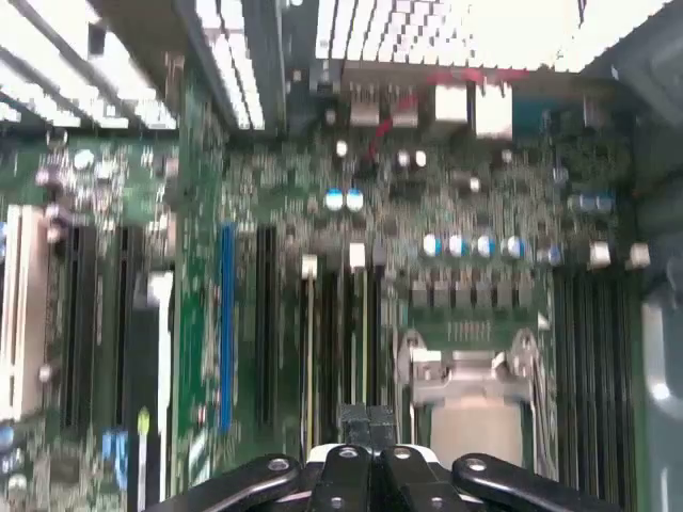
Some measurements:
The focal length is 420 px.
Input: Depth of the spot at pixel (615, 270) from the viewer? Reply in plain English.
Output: The spot at pixel (615, 270) appears at a camera distance of 212 millimetres.
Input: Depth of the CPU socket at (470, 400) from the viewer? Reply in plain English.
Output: The CPU socket at (470, 400) appears at a camera distance of 195 millimetres.
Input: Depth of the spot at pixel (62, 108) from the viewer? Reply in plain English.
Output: The spot at pixel (62, 108) appears at a camera distance of 187 millimetres.
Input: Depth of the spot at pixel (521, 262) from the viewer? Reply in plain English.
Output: The spot at pixel (521, 262) appears at a camera distance of 207 millimetres.
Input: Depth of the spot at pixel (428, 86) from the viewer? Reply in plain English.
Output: The spot at pixel (428, 86) appears at a camera distance of 188 millimetres.
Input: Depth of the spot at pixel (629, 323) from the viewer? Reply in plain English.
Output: The spot at pixel (629, 323) appears at a camera distance of 211 millimetres.
